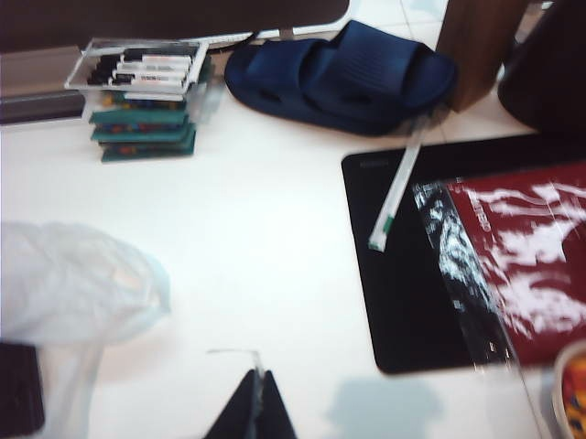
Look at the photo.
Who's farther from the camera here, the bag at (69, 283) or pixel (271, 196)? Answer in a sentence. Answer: From the camera's viewpoint, the farther of the bag at (69, 283) and pixel (271, 196) is pixel (271, 196).
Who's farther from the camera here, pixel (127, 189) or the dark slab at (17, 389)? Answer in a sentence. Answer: From the camera's viewpoint, the farther of pixel (127, 189) and the dark slab at (17, 389) is pixel (127, 189).
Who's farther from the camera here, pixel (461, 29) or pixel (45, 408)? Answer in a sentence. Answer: From the camera's viewpoint, the farther of pixel (461, 29) and pixel (45, 408) is pixel (461, 29).
